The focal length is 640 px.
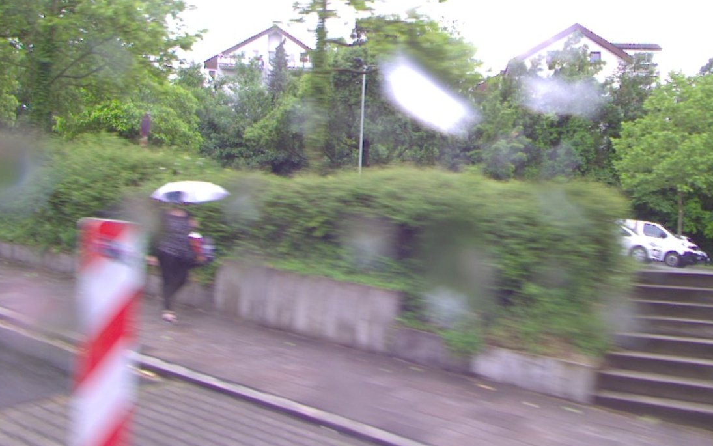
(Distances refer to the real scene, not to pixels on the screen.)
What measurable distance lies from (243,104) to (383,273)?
189 ft

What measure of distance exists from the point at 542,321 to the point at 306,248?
11.1 ft

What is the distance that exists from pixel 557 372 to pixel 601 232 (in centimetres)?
236

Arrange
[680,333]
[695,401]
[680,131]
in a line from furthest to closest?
1. [680,131]
2. [680,333]
3. [695,401]

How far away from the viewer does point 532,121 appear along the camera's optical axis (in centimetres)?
5112

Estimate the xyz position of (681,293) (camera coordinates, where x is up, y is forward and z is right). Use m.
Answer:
(-0.80, 7.29, 3.80)

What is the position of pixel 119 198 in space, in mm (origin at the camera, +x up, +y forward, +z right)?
(380, 10776, -3862)

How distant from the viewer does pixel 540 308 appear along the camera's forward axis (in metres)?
6.82

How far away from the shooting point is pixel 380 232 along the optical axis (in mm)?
8039

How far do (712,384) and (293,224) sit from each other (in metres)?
5.49

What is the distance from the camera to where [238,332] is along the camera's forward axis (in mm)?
8060

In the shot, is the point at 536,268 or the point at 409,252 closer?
the point at 536,268

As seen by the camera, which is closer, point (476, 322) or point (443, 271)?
point (476, 322)

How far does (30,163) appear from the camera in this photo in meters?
13.7

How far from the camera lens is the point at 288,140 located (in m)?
48.0

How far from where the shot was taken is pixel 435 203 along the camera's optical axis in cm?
785

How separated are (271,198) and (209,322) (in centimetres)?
185

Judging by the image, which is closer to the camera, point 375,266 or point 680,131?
point 375,266

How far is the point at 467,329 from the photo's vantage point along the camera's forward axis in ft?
23.1

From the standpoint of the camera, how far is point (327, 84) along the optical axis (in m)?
10.5

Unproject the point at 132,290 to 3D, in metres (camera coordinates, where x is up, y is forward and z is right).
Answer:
(-0.28, 2.86, -0.97)

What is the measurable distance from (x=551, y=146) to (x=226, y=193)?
149 feet

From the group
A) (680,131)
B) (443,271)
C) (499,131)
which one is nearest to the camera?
(443,271)
